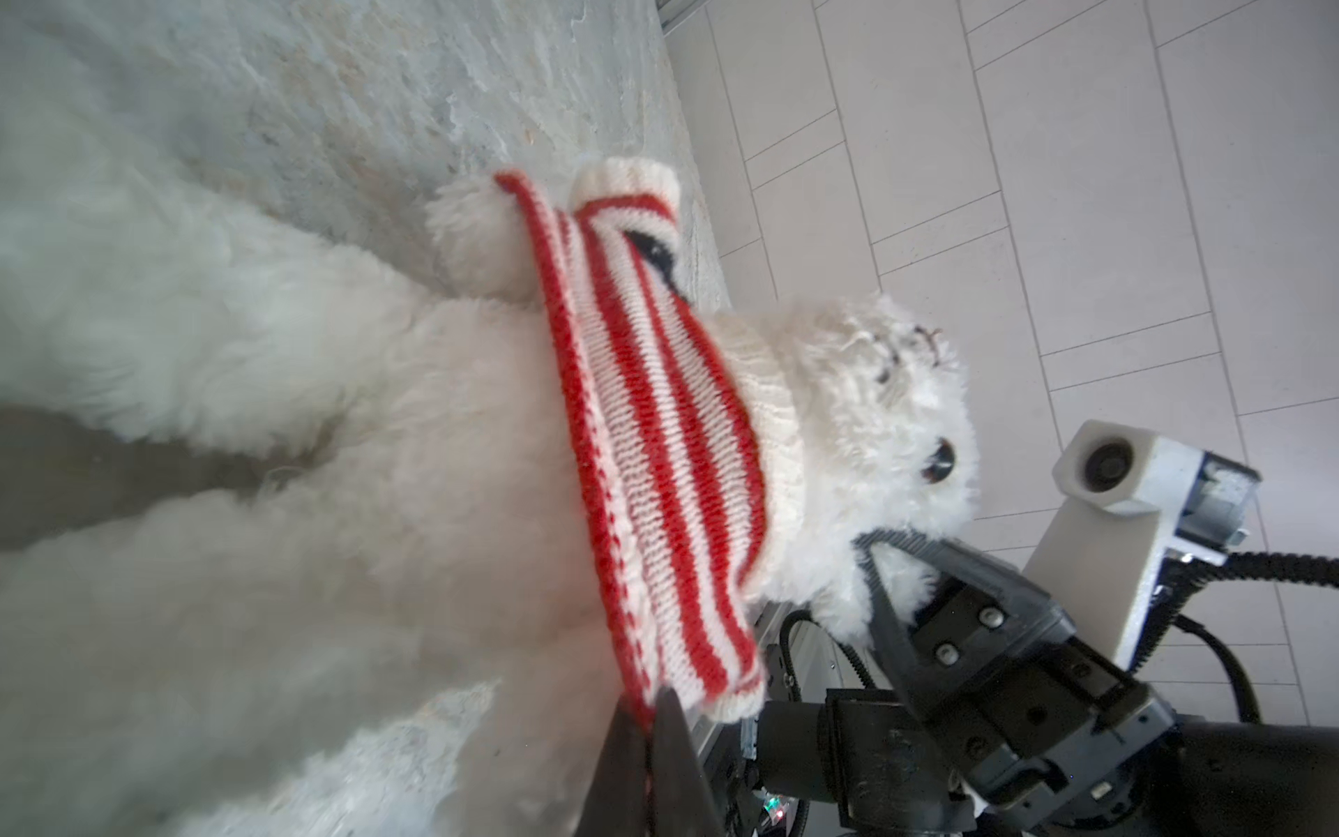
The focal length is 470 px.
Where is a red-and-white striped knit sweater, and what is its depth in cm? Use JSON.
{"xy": [667, 448], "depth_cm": 11.2}
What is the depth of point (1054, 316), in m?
0.508
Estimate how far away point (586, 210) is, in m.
0.158
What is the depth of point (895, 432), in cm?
15.0
